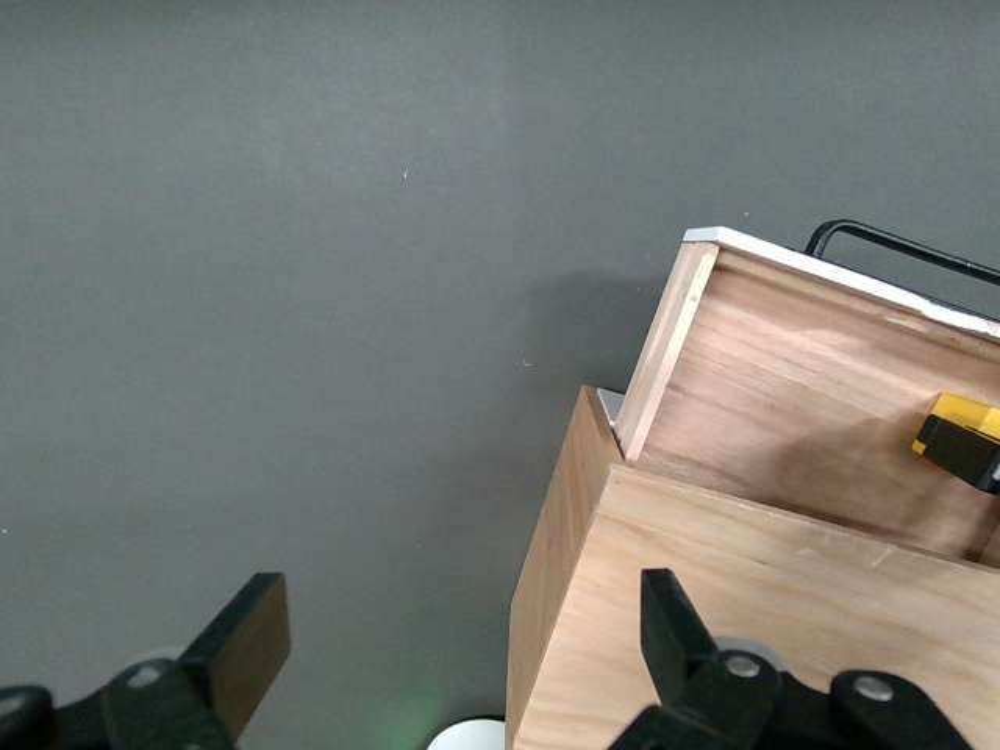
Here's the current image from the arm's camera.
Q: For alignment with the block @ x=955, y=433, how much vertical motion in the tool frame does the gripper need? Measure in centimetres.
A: up: 0.5 centimeters
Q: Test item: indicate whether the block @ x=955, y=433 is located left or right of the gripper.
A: right
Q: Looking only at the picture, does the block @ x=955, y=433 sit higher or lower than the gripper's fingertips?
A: higher
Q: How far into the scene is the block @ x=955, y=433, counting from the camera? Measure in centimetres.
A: about 41.2 centimeters
